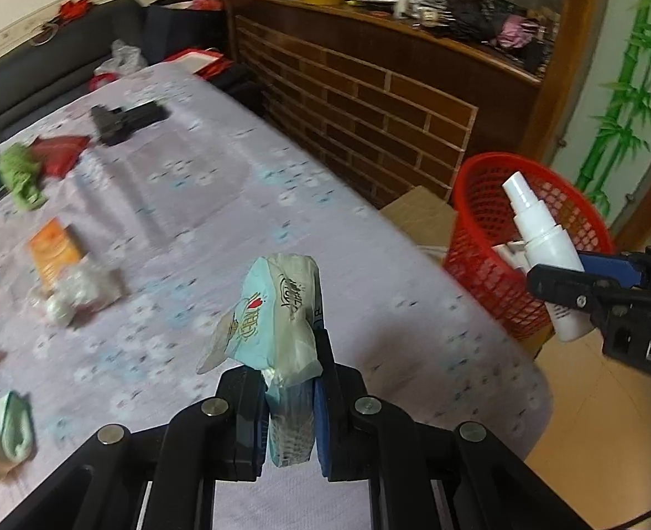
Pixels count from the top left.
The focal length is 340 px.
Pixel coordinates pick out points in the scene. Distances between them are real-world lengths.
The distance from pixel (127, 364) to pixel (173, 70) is 23.5 in.
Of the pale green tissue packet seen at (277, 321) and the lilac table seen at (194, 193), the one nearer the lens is the pale green tissue packet.
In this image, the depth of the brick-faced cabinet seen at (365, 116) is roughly 30.1 in.
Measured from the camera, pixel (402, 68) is 23.8 in away.
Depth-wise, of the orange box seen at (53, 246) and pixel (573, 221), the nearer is the orange box seen at (53, 246).
